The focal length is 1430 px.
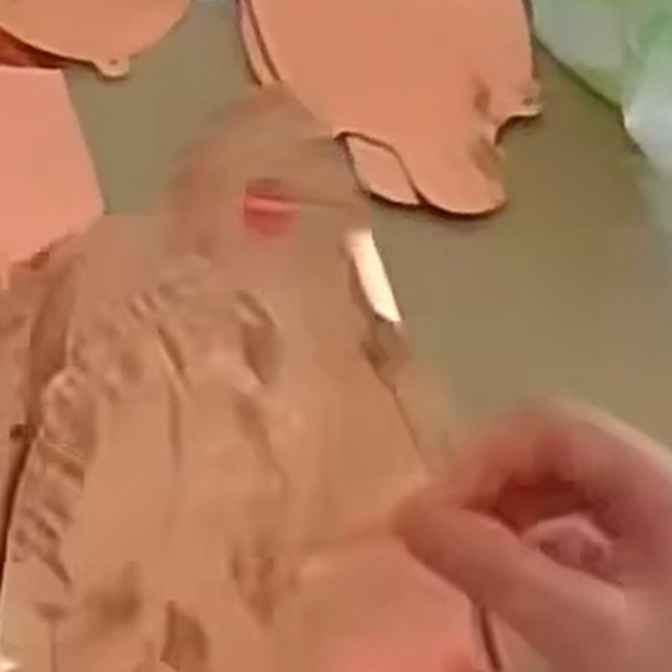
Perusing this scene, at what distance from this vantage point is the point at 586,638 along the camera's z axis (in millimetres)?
342

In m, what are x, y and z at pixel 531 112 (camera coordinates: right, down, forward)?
(0.081, -0.092, 0.588)

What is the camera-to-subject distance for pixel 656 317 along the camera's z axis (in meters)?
0.518

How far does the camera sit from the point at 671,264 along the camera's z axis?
539 millimetres

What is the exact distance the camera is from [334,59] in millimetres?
601

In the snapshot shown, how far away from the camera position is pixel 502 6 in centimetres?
62.5

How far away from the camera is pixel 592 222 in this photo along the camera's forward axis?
0.552 m

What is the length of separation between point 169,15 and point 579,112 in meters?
0.180

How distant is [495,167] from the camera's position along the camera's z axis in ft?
1.871

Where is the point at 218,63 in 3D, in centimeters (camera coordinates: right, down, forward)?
(-4.9, -11.5, 59.2)

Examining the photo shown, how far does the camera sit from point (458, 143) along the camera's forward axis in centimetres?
57.2

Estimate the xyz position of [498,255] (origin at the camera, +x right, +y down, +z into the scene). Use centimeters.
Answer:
(6.1, -3.0, 53.9)

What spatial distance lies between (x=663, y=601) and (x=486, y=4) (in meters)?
0.351

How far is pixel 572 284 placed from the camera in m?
0.527

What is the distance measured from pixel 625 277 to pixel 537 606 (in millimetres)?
214

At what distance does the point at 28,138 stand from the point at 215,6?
107mm

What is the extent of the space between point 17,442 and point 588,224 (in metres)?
0.263

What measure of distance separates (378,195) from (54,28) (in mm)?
156

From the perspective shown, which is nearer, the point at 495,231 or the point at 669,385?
the point at 669,385
